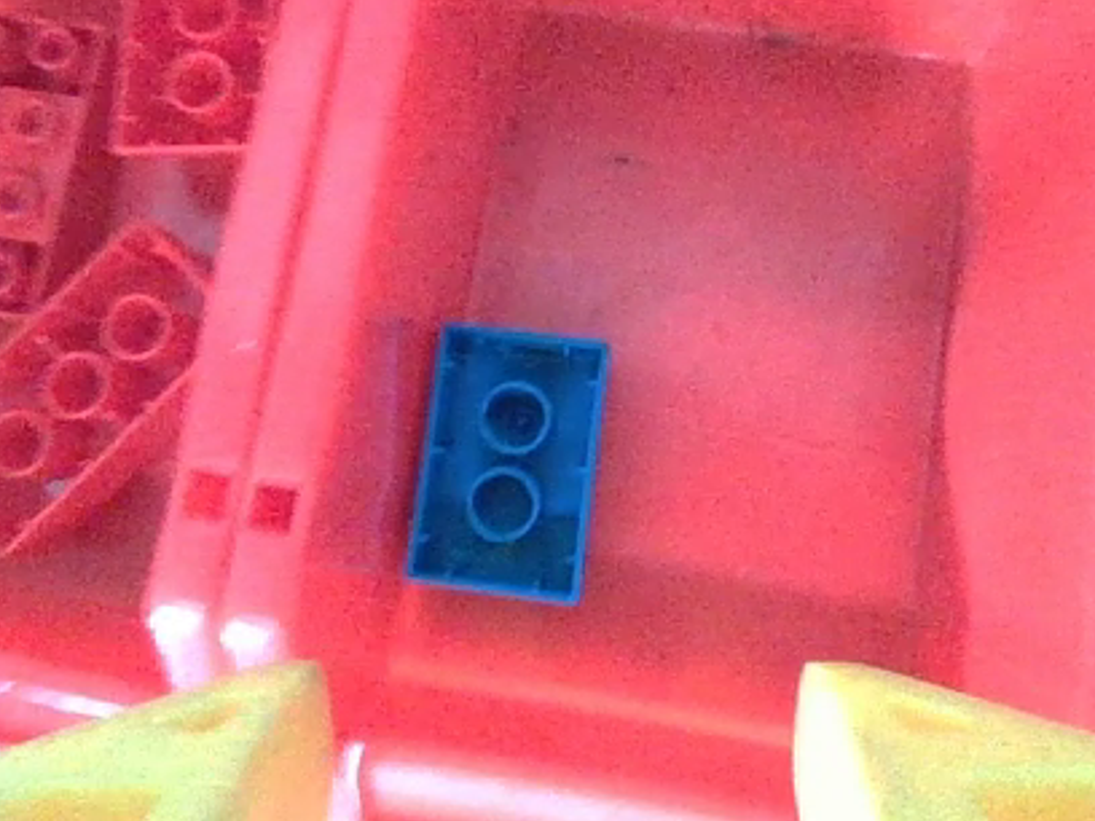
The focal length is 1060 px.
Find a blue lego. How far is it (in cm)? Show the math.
Location: (508, 462)
Edges: (423, 452), (593, 473)
Apparent span = √((593 − 423)² + (473 − 452)²) = 171 px
Real span ≈ 3.2 cm
Distance from the camera = focal length × real span / apparent span = 1060 × 3.2 / 171 = 19.8 cm
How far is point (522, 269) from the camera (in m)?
0.224
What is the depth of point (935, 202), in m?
0.221
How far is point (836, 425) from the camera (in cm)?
21.4
